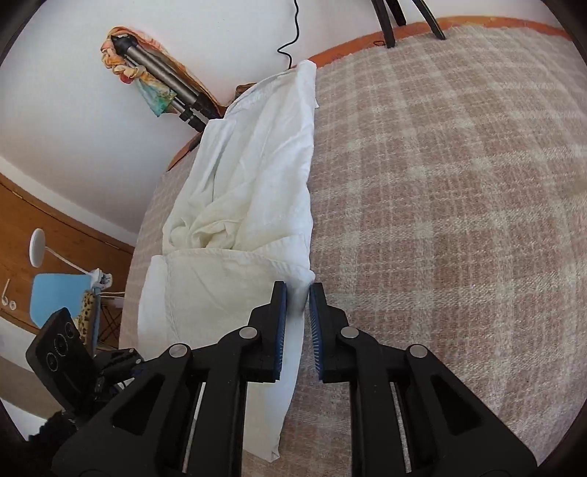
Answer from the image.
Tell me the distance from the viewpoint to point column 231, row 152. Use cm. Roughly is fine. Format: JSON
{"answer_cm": 27}

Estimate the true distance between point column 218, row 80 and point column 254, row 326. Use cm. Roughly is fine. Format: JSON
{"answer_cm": 46}

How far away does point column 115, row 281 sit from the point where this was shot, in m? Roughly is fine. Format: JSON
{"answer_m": 1.16}

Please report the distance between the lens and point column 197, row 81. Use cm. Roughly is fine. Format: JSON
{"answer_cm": 32}

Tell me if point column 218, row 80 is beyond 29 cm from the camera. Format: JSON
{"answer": true}

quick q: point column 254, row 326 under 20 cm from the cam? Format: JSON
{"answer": true}

